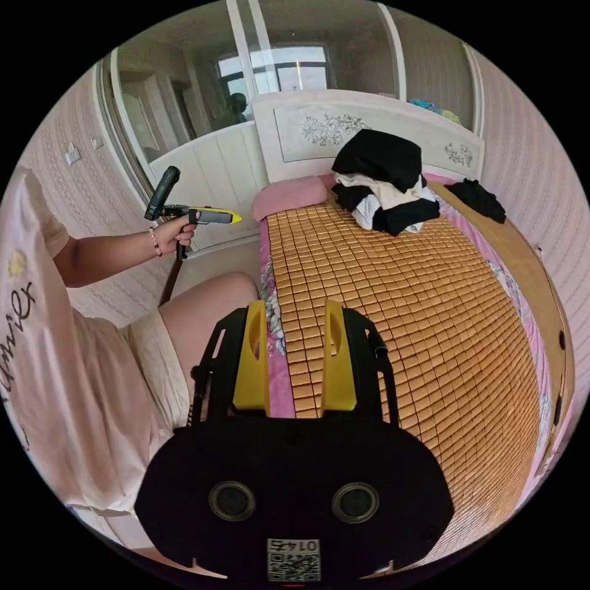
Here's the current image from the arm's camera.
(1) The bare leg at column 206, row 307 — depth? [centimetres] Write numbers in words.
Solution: thirty-three centimetres
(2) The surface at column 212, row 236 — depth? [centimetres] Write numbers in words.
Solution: one hundred twenty-two centimetres
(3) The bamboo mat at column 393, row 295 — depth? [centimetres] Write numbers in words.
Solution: thirty-eight centimetres
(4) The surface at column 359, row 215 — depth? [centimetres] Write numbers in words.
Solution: forty-five centimetres
